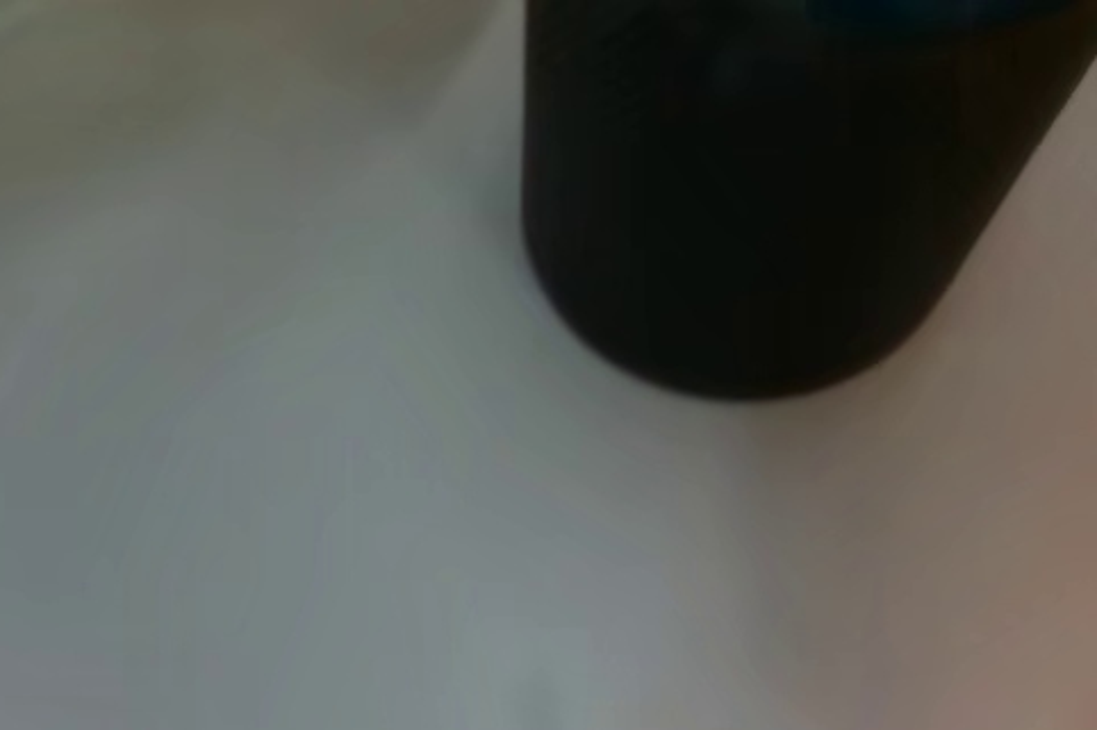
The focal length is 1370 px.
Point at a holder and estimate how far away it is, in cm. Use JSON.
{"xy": [756, 183], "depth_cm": 18.0}
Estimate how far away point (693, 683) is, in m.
0.231
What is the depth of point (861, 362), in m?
0.236
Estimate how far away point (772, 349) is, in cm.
22.5
